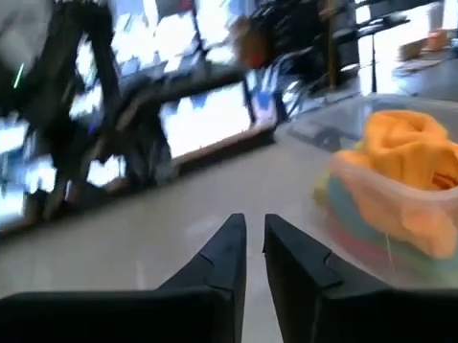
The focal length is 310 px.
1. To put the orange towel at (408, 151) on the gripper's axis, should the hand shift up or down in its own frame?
down
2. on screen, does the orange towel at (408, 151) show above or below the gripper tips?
above
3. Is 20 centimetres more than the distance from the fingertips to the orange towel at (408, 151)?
nope
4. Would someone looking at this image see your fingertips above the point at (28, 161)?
nope
